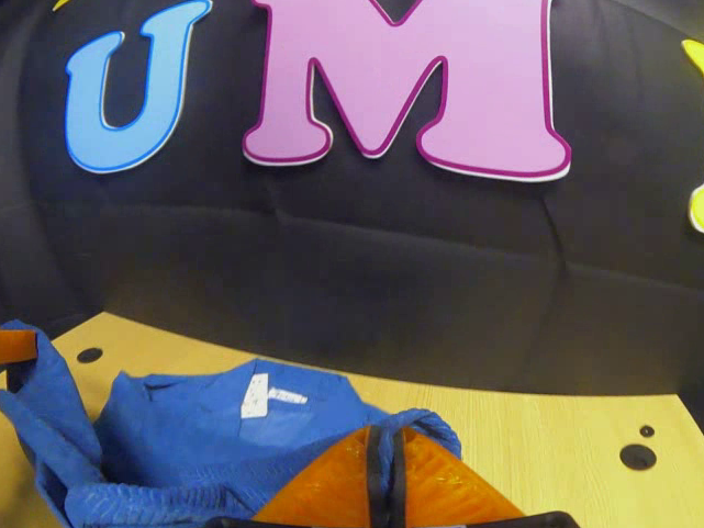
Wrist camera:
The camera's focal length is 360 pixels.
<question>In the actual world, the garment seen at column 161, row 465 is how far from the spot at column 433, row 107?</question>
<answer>49 cm</answer>
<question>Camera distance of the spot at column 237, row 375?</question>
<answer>44 cm</answer>
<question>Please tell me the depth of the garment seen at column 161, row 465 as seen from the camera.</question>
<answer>27 cm</answer>
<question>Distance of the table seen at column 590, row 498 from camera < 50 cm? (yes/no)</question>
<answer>yes</answer>
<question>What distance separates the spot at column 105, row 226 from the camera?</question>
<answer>49 cm</answer>
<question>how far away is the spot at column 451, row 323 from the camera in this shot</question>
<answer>40 cm</answer>
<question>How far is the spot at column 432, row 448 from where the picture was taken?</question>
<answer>11 cm</answer>
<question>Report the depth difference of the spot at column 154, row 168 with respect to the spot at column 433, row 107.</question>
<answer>12 cm</answer>
